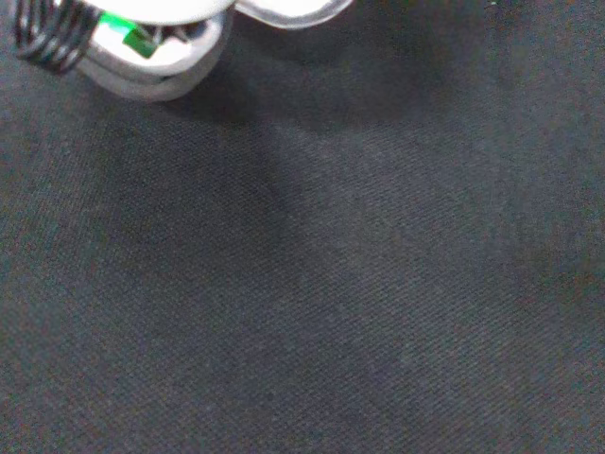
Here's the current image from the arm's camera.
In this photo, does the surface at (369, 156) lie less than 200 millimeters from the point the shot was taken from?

yes

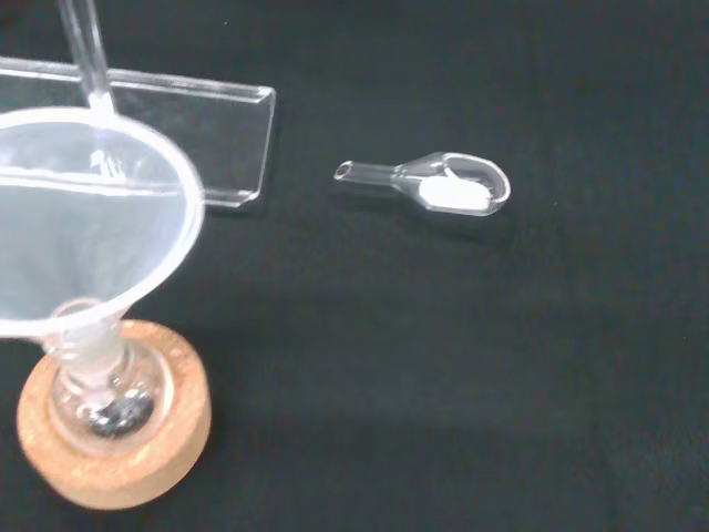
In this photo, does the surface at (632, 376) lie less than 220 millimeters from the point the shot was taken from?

no

